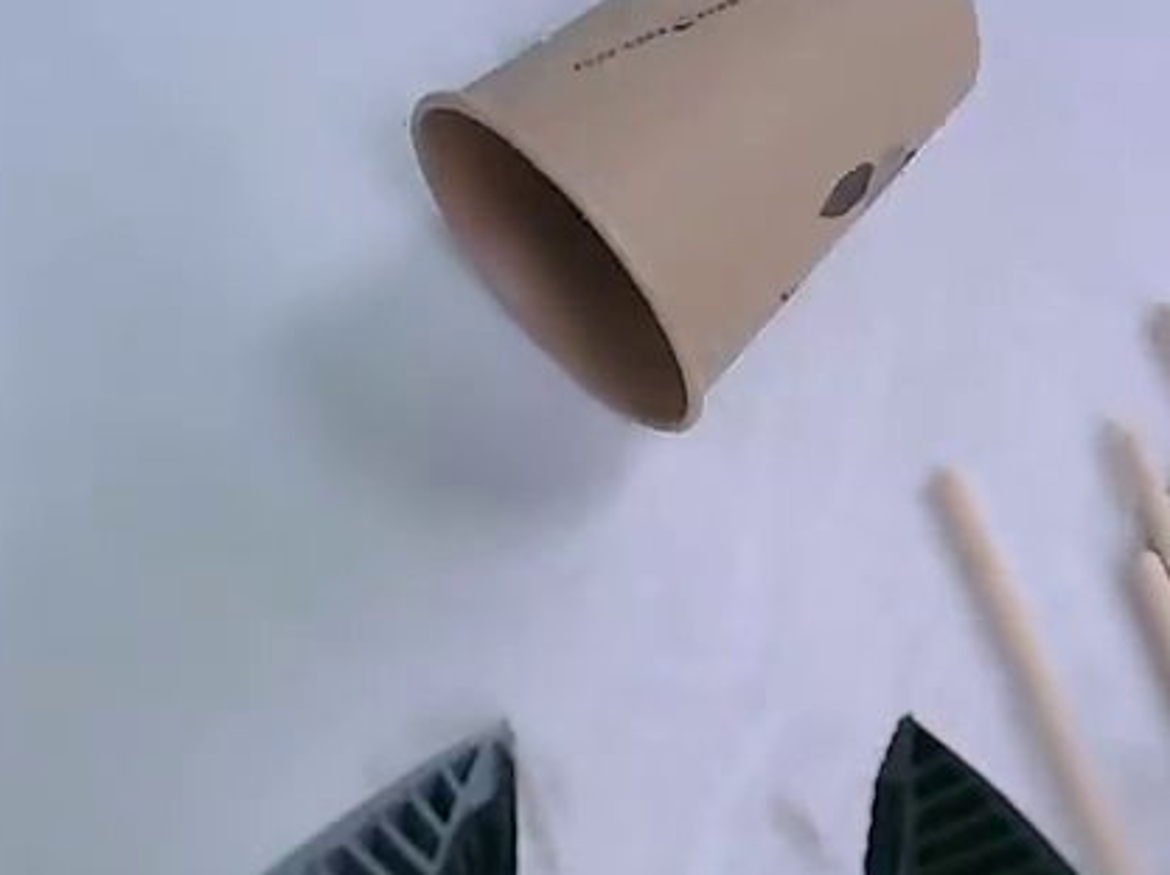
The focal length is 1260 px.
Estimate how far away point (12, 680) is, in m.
0.266
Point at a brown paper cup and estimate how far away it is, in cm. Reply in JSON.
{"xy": [646, 180], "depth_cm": 20.2}
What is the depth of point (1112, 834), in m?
0.221
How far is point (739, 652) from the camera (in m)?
0.241
